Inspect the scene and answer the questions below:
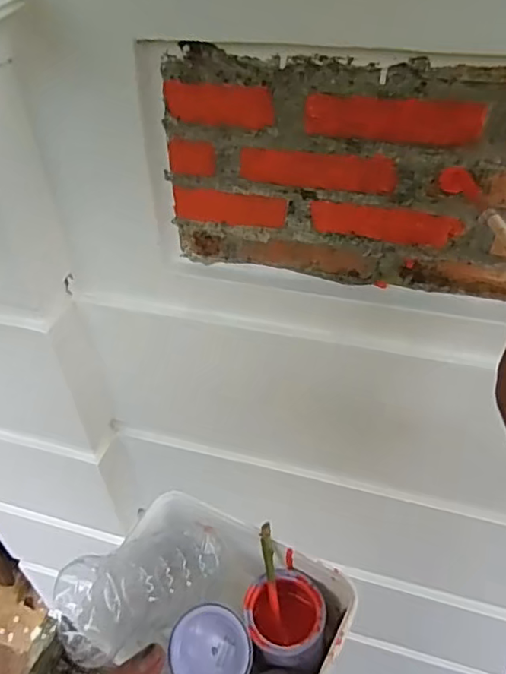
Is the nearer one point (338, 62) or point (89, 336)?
point (338, 62)

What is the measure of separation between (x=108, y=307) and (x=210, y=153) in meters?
0.288

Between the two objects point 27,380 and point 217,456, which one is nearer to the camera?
point 217,456

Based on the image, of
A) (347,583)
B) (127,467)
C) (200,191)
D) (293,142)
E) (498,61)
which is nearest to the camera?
(347,583)

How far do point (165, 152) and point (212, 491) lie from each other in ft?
1.854

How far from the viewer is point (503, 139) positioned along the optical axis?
48.0cm

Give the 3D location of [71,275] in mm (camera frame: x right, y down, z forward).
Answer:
(-238, -81, 697)

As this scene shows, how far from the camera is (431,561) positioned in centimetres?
78.8

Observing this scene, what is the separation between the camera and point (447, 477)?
29.80 inches

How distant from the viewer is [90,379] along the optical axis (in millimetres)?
813

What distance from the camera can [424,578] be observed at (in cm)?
79.4

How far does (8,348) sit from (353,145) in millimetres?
807

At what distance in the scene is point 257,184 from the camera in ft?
1.885

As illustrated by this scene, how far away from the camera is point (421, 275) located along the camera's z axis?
0.603 m

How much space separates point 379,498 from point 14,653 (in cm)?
118.5

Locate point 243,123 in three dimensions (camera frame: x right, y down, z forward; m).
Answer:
(-0.009, -0.212, 0.528)

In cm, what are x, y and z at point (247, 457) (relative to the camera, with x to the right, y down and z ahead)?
(-1.0, 19.4, 90.4)

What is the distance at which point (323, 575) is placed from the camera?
40.4 cm

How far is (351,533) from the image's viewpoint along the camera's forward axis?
33.48 inches

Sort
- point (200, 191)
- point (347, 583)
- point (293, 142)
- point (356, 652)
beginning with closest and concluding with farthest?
1. point (347, 583)
2. point (293, 142)
3. point (200, 191)
4. point (356, 652)

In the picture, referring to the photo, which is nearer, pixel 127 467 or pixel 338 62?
pixel 338 62

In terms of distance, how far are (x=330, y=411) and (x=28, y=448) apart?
2.298ft

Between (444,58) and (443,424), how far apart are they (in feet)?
1.460
